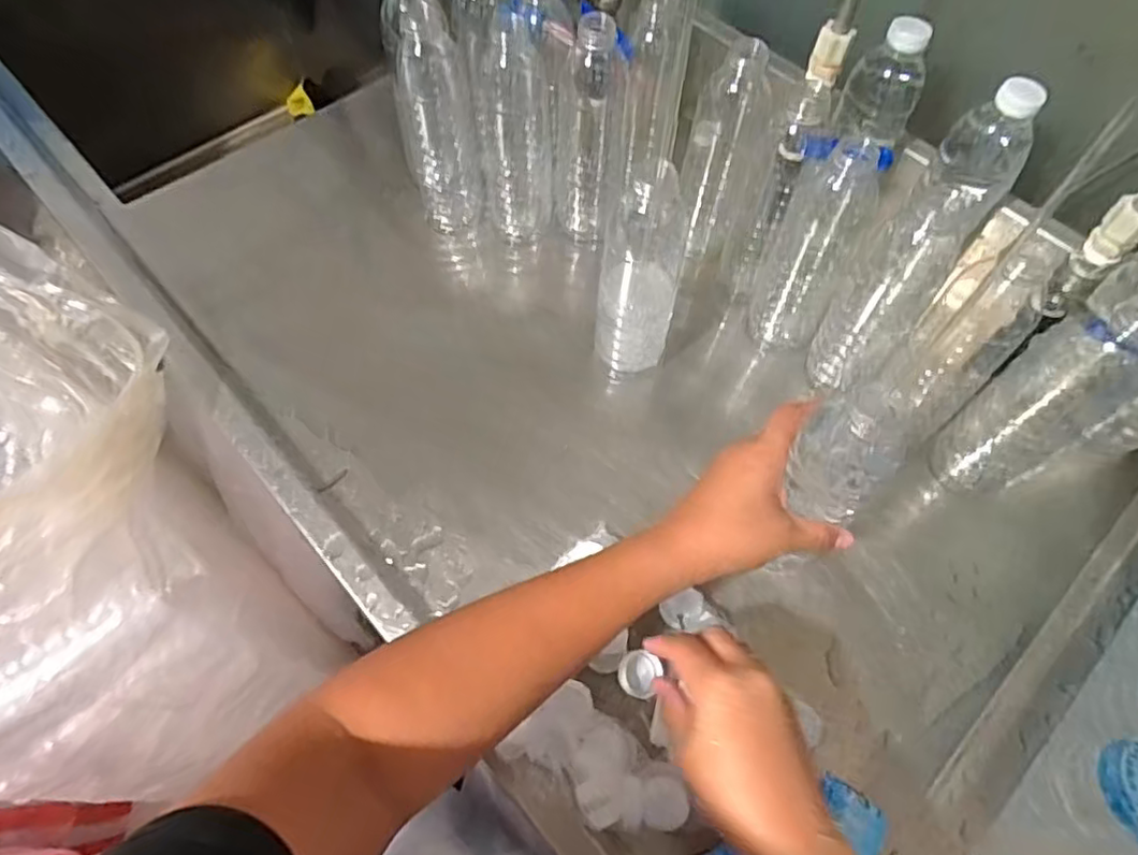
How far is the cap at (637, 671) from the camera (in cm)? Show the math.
Endpoints: (641, 649), (641, 700)
Actual size ~ 3.6 cm
Apparent size = 700 - 649 = 51 px
Focal length ~ 690 px
Depth = focal length * actual size / apparent size = 690 * 3.6 / 51 = 48.7 cm
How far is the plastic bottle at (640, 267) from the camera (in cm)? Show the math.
Endpoints: (657, 158), (623, 374)
Actual size ~ 17.3 cm
Apparent size = sqrt((657 - 623)**2 + (374 - 158)**2) = 219 px
Depth = focal length * actual size / apparent size = 690 * 17.3 / 219 = 54.5 cm
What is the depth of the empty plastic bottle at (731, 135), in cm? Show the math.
Endpoints: (766, 44), (685, 257)
Actual size ~ 20.0 cm
Apparent size = sqrt((766 - 685)**2 + (257 - 44)**2) = 228 px
Depth = focal length * actual size / apparent size = 690 * 20.0 / 228 = 60.5 cm
